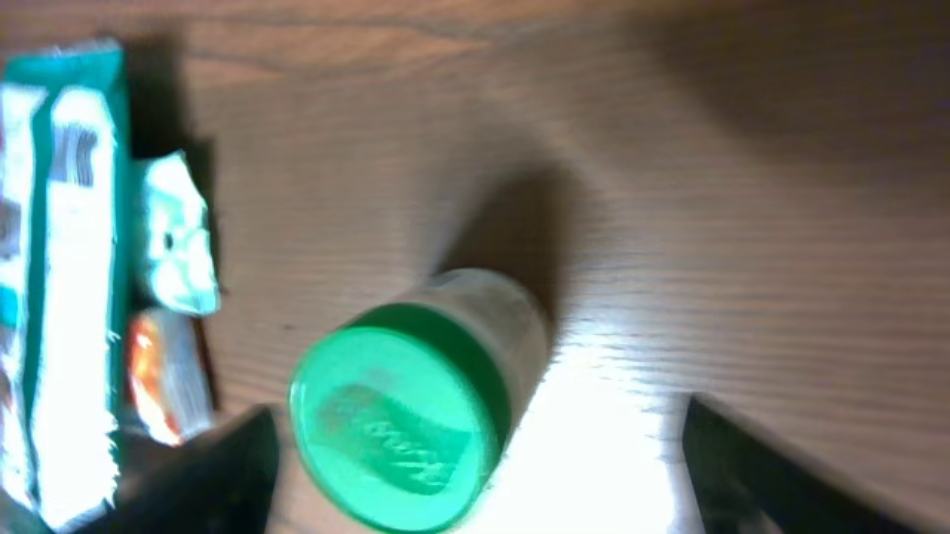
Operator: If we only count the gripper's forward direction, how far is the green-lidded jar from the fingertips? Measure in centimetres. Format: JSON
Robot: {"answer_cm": 3.1}
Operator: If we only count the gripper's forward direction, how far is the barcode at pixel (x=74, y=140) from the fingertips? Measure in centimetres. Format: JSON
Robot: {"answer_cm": 15.4}
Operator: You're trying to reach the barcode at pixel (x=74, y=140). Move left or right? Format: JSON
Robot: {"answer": "left"}
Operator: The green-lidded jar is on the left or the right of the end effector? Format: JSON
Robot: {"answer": "left"}
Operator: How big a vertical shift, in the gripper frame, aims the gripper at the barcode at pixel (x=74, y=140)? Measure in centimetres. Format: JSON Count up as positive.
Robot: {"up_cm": 3.2}
